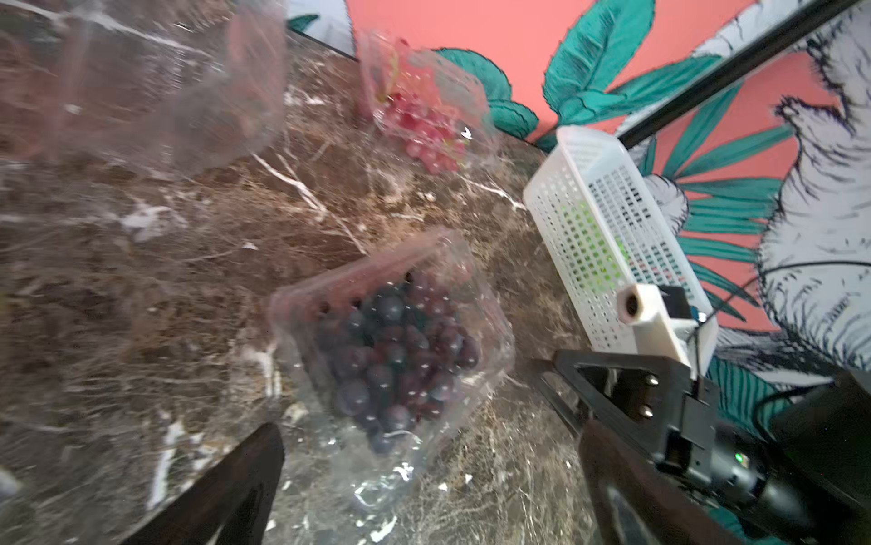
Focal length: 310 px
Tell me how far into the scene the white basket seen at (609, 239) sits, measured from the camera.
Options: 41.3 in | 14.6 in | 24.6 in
14.6 in
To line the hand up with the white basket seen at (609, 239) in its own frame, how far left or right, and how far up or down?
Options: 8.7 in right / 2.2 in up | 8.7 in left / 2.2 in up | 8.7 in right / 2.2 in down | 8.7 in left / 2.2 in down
8.7 in right / 2.2 in down
